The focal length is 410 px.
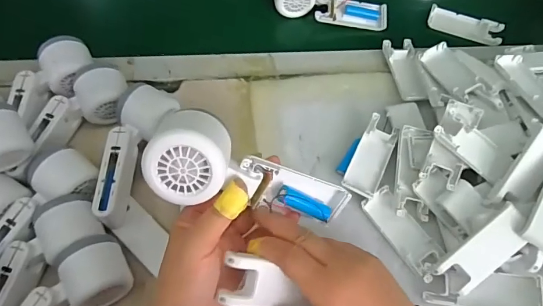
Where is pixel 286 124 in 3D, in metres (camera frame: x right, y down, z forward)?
(0.018, -0.036, 0.513)

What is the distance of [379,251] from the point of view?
0.439 metres

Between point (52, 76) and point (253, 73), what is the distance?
0.239m

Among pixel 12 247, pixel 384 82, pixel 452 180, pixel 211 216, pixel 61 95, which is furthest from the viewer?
pixel 384 82

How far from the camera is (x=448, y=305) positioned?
41.1 centimetres

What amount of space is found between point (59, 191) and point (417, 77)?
434mm

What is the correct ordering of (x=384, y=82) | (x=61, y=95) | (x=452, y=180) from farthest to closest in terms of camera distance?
(x=384, y=82) > (x=61, y=95) > (x=452, y=180)

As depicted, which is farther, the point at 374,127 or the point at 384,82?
the point at 384,82

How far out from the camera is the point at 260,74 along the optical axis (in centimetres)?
53.0

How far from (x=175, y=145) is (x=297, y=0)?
1.221 ft

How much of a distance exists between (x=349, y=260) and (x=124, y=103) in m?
0.304

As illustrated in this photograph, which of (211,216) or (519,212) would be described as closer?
(211,216)

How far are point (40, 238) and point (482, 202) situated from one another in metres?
0.447

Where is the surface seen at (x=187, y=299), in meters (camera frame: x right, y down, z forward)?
(-0.059, 0.103, 0.289)

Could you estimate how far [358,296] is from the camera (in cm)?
27.4

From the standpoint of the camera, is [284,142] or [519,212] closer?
[519,212]

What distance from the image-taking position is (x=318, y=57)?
22.21 inches

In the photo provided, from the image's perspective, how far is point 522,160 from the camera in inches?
16.80

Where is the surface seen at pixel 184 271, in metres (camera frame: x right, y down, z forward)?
(-0.061, 0.083, 0.289)

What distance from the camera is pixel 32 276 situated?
402 mm

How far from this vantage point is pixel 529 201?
41.8 cm

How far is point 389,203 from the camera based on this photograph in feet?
1.506

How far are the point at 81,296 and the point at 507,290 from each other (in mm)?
398
